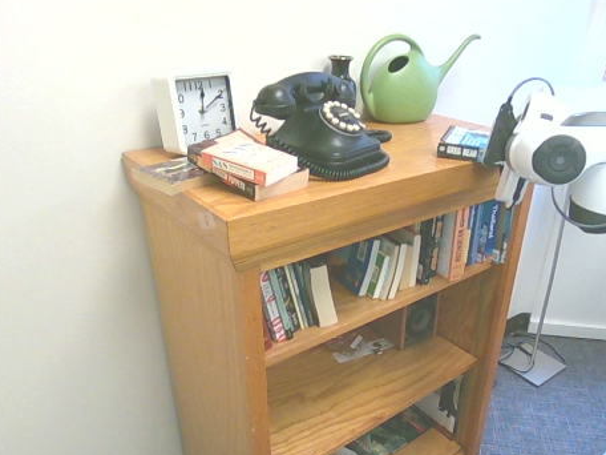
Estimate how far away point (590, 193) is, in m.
0.778
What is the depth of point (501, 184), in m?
0.949
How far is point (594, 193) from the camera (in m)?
0.775
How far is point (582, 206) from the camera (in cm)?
79.5
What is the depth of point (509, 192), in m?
0.918
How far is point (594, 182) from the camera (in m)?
0.770
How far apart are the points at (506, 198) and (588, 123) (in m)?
0.204
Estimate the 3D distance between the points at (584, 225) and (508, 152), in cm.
16.8
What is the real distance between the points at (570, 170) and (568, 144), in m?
0.036
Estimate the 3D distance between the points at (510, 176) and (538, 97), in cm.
13.2
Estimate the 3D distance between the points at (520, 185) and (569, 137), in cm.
18.2
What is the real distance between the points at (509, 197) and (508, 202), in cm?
0.9
